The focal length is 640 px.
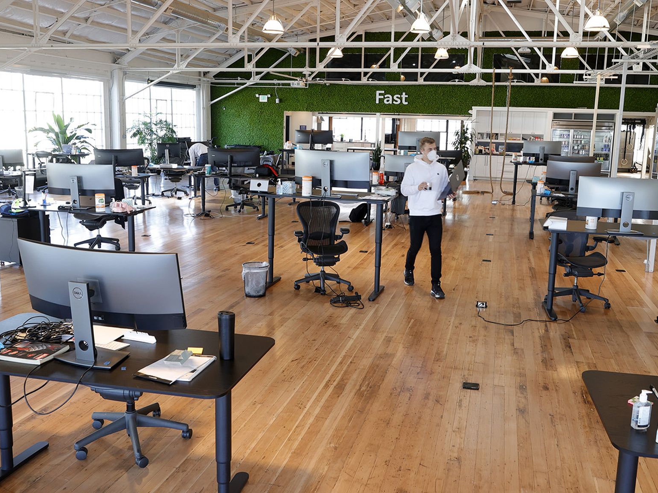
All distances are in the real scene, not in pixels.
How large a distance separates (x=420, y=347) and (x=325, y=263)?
1.57 m

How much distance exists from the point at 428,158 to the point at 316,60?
38.7 ft

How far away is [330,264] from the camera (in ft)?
20.5

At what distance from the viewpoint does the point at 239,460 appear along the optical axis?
320 centimetres

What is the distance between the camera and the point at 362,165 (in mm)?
6488

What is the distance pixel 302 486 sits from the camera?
3.00m

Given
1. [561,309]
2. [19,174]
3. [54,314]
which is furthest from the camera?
[19,174]

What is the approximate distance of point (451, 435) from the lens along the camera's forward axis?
3562mm

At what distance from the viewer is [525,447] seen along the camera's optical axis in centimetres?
343

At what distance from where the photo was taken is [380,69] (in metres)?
15.7

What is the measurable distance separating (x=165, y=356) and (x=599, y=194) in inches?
179

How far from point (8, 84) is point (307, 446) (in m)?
13.5

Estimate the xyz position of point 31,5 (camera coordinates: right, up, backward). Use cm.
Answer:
(-581, 472, -1234)

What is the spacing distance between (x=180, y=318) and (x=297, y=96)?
20145 millimetres

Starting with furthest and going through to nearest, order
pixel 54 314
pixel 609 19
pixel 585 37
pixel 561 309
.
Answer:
pixel 585 37
pixel 609 19
pixel 561 309
pixel 54 314

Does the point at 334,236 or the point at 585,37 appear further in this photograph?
the point at 585,37

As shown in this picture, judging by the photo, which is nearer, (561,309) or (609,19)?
(561,309)

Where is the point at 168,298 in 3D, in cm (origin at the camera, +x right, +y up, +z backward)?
(-64, -21, -253)

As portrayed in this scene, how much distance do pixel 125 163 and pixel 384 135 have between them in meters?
12.6

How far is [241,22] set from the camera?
1595cm

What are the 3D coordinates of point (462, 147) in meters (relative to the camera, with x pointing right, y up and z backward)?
(3.25, 2.42, -15.75)

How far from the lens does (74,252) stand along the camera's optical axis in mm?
2505

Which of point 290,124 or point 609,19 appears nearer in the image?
point 609,19
